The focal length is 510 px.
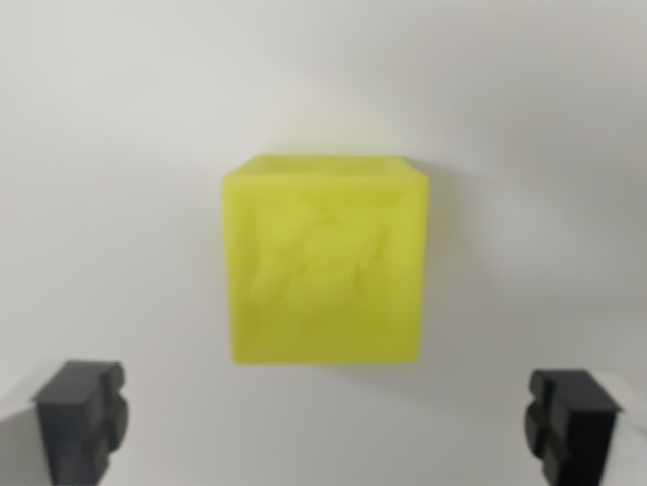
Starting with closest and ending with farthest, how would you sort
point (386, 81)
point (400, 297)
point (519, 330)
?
point (400, 297)
point (386, 81)
point (519, 330)

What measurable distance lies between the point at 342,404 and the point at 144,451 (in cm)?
8.8

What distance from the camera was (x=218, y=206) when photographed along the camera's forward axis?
0.193 metres

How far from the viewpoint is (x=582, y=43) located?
0.573 feet

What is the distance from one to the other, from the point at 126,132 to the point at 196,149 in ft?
0.084

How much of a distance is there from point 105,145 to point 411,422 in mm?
161

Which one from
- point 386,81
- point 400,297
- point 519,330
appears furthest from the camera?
point 519,330

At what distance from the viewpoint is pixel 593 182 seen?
0.610 ft

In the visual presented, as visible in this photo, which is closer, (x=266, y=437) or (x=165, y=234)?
(x=165, y=234)

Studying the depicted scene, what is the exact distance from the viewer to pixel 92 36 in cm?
17.9

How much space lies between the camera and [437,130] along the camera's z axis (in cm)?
18.3

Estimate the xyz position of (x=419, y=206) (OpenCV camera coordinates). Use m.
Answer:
(0.024, -0.010, 0.138)

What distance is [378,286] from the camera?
0.143 metres

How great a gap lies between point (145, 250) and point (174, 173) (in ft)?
0.107

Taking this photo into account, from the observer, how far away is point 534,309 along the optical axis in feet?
0.651

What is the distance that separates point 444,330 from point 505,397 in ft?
0.127

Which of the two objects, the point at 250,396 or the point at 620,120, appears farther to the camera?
the point at 250,396

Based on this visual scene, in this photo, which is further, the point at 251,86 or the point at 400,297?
the point at 251,86

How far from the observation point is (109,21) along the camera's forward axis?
0.178 m

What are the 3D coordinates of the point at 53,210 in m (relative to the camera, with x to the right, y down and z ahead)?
(-0.105, -0.013, 0.195)

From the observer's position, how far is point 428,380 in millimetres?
207

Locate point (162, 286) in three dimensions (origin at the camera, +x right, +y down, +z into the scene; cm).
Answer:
(-6.6, 1.6, 20.1)
